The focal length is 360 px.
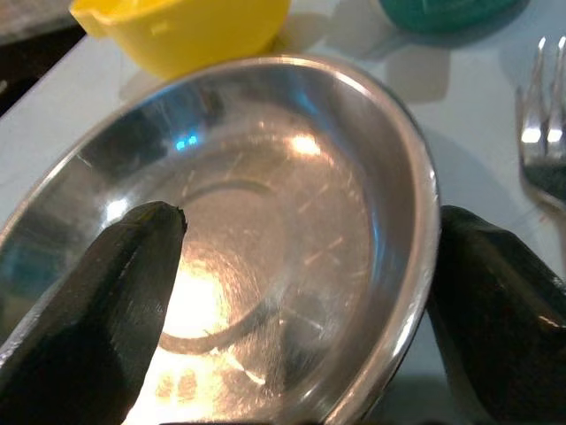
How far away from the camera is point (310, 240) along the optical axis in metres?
0.13

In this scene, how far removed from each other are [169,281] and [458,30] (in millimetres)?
150

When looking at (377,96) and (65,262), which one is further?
(65,262)

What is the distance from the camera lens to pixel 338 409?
6.5 cm

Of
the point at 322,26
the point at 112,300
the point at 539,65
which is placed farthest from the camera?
the point at 322,26

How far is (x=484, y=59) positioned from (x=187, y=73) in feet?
0.40

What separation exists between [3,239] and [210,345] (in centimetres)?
10.3

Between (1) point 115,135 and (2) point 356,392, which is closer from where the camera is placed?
(2) point 356,392

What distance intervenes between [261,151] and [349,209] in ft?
0.17

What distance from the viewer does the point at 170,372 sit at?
0.12 meters

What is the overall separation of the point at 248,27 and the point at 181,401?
0.16m

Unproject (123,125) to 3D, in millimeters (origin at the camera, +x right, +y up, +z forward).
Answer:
(-74, 38, 166)

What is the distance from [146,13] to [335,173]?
0.10 metres

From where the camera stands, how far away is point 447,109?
134 mm

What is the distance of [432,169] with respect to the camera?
8.3 cm

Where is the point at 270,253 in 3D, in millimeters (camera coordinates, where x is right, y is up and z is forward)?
(-5, -17, 131)

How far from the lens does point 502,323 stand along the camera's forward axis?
6.2 cm

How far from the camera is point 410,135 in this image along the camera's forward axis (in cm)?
9.4

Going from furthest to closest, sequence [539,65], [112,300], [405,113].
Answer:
[539,65] > [405,113] > [112,300]

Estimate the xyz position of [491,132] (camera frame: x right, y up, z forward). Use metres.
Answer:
(0.070, 0.026, 0.121)

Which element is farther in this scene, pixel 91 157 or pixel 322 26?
pixel 322 26

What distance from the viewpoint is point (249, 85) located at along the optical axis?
0.499 feet

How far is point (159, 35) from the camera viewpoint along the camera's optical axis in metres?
0.16
